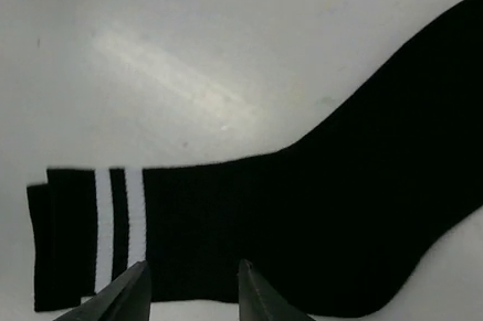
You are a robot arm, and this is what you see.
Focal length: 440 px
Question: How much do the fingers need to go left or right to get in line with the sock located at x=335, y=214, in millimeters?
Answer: right 72 millimeters

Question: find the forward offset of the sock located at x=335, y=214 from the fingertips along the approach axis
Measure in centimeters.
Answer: 7 centimeters

